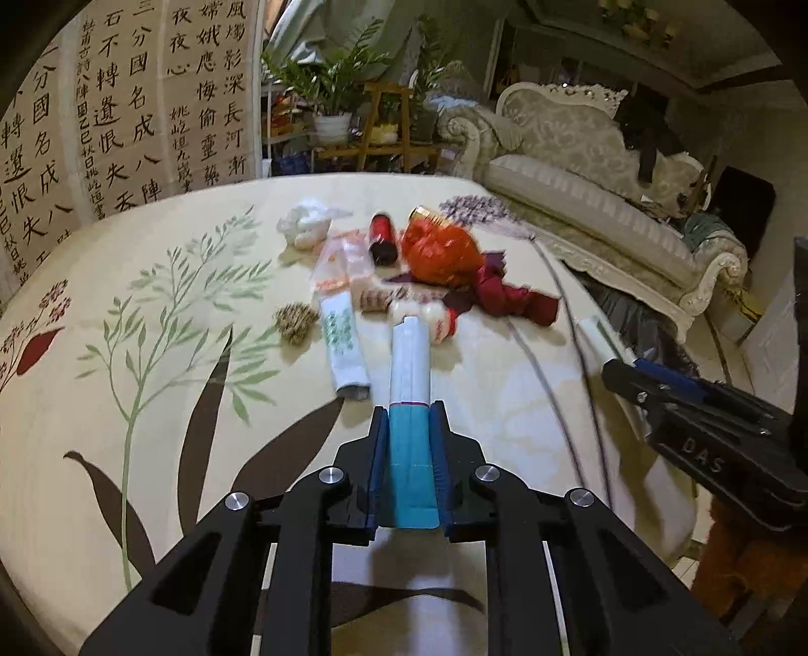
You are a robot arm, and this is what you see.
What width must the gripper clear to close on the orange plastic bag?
4.4 cm
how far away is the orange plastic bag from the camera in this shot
20.8 cm
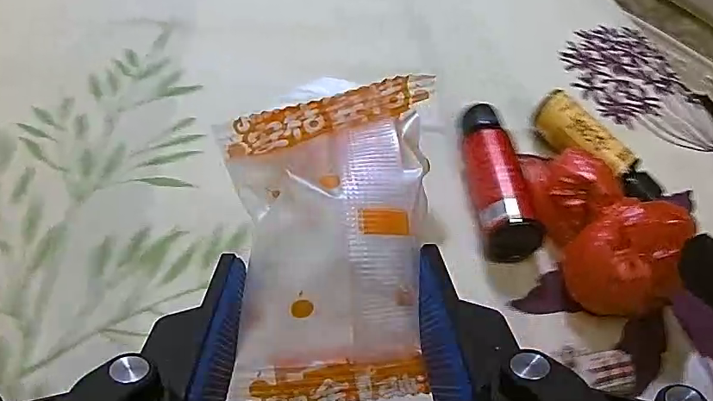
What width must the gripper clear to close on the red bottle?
2.2 cm
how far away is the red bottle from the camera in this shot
19.0 cm
